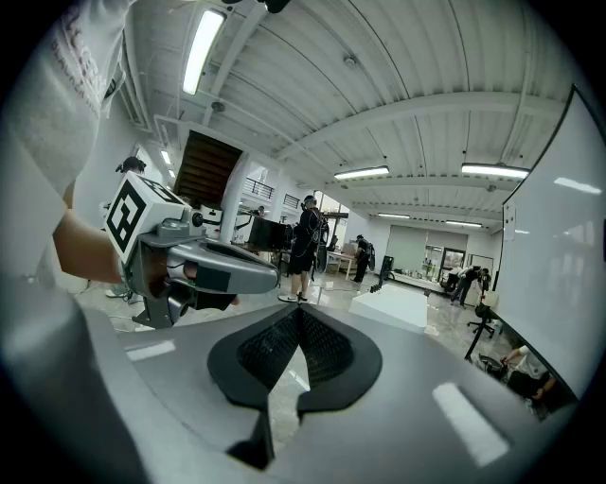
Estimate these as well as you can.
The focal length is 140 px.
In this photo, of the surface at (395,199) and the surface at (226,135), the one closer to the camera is the surface at (226,135).
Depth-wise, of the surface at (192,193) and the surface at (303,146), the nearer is the surface at (303,146).
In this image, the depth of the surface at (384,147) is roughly 2.0 m.
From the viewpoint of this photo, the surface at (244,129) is 2.3 m away.
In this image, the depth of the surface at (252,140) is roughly 2.5 m.
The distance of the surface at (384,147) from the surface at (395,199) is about 2.5 m.
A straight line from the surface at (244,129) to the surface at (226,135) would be 0.4 m long.
